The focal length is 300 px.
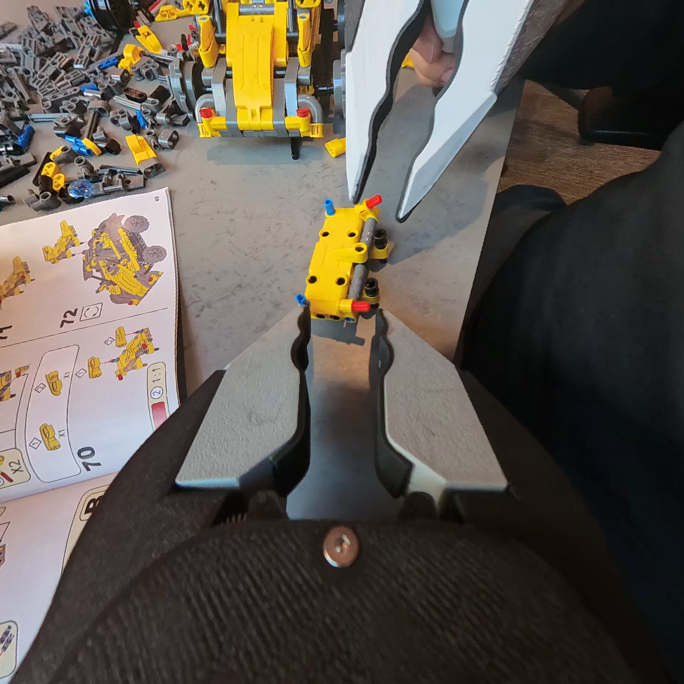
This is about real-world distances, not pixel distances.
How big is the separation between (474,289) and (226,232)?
209mm

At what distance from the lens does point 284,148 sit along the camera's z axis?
0.733 ft

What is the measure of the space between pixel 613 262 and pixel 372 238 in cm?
12.3

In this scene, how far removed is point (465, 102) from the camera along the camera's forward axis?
0.132m

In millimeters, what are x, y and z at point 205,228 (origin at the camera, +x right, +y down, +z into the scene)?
(-92, -77, 200)

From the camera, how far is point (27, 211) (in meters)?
0.210

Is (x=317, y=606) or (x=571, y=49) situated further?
(x=571, y=49)

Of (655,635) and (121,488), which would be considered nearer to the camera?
(121,488)

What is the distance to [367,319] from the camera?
0.569 ft

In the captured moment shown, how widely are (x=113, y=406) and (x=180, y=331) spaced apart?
0.050m

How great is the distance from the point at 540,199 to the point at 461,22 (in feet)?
0.761

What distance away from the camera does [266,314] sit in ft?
0.581

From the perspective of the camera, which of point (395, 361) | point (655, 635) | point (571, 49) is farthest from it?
point (571, 49)

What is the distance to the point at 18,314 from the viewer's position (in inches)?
7.01

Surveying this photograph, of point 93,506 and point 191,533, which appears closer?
point 191,533

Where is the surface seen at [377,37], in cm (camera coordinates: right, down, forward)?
(1.6, -13.9, 13.3)

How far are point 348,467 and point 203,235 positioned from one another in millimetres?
172

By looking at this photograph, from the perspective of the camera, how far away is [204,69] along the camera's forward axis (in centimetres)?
19.6

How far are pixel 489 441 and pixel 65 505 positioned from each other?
179mm

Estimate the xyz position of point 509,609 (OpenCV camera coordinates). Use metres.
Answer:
(0.024, 0.039, 0.043)

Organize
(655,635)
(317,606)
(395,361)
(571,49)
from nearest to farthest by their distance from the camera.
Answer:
1. (317,606)
2. (395,361)
3. (655,635)
4. (571,49)

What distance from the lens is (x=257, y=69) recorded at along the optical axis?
186 mm

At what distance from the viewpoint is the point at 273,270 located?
187mm
